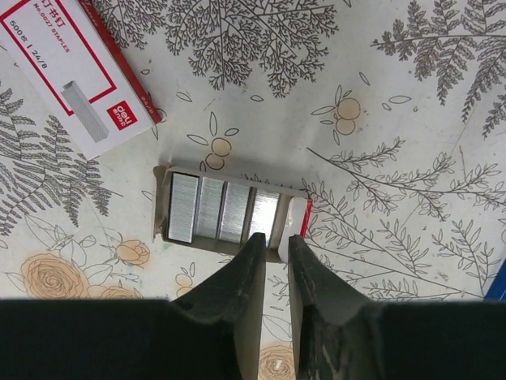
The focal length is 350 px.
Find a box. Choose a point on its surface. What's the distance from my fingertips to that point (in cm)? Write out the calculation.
Where the fingertips would meet: at (276, 242), depth: about 14.9 cm
Box: at (56, 38), depth: about 13.8 cm
Ahead = object depth - fingertip depth = 13.8 - 14.9 = -1.1 cm
Right of the fingertips: about -8.8 cm
Down from the fingertips: about -8.2 cm
Total distance = sqrt(ahead^2 + right^2 + down^2) = sqrt((-1.1)^2 + (-8.8)^2 + (-8.2)^2) = 12.1 cm
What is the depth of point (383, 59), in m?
0.15
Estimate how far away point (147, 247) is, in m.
0.19
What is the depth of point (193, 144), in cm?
16.6
